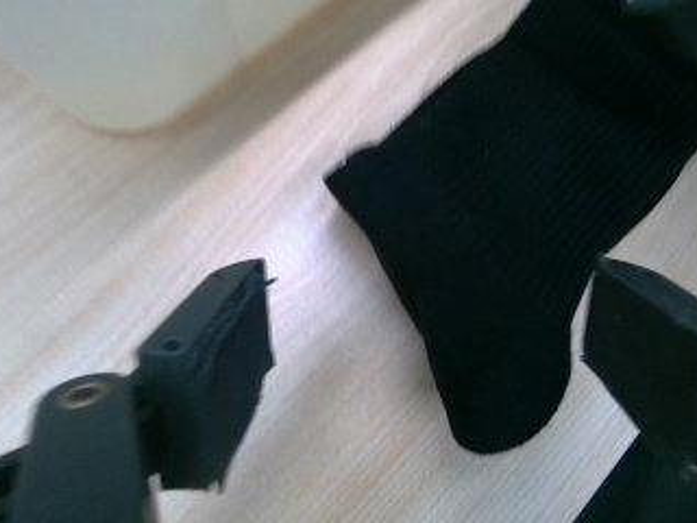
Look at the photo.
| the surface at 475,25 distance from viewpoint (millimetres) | 188 |
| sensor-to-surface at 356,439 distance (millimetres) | 150 |
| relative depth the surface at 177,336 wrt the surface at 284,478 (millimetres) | -73 |
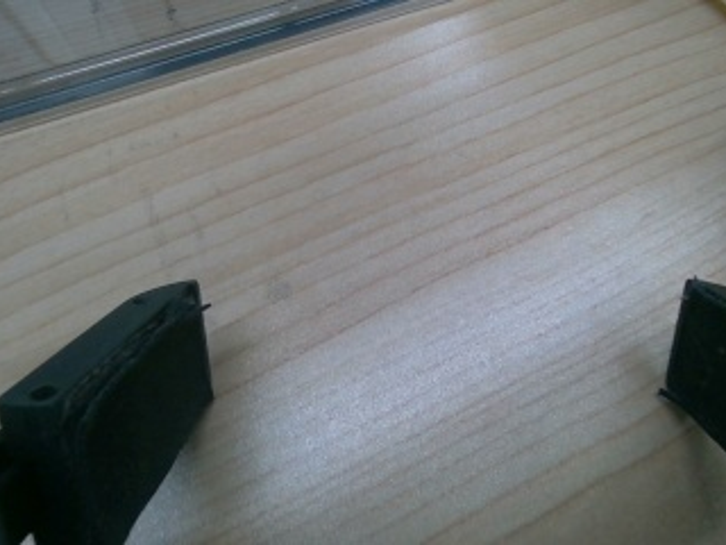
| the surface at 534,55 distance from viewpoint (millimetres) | 138 |
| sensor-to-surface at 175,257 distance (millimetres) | 114 |
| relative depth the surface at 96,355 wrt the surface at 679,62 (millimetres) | -69 |
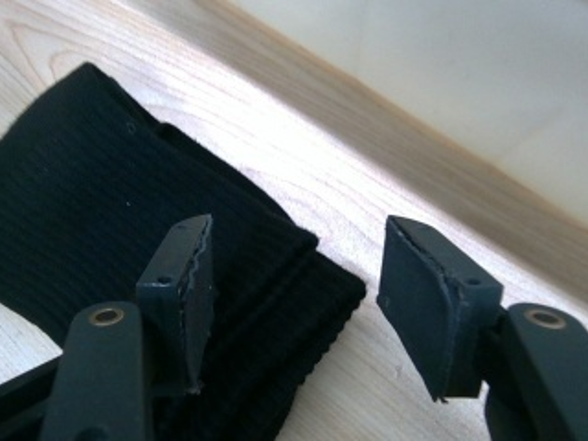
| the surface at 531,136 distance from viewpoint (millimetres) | 118 |
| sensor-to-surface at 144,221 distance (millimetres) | 119 |
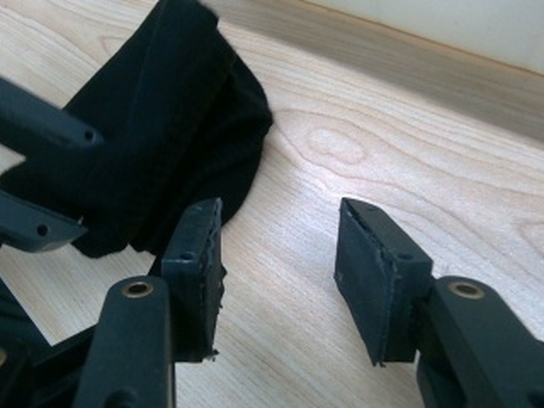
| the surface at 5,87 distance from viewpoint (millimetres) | 101 |
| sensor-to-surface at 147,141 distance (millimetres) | 119 |
